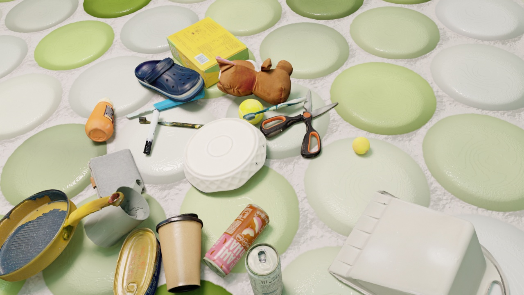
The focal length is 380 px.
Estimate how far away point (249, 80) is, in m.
0.903
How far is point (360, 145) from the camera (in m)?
0.853
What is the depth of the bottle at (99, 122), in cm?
98.8
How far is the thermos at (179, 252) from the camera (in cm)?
72.8
